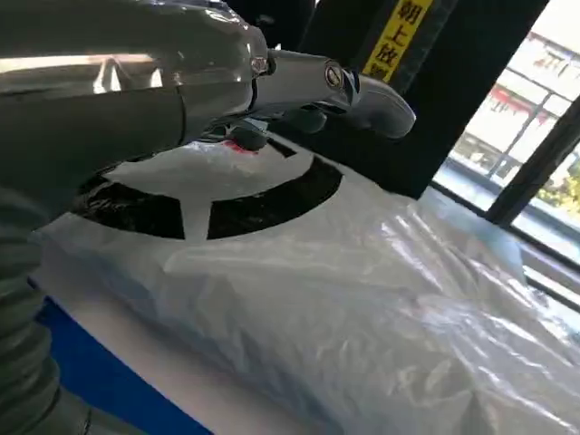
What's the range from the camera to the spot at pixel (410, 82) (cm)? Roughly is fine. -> approximately 28 centimetres
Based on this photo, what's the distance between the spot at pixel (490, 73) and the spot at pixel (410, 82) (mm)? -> approximately 55 millimetres
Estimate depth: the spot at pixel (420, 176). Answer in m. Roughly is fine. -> approximately 0.30 metres
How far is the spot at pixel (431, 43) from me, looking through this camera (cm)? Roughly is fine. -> approximately 27 centimetres
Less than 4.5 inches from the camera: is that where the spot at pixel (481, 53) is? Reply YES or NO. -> NO
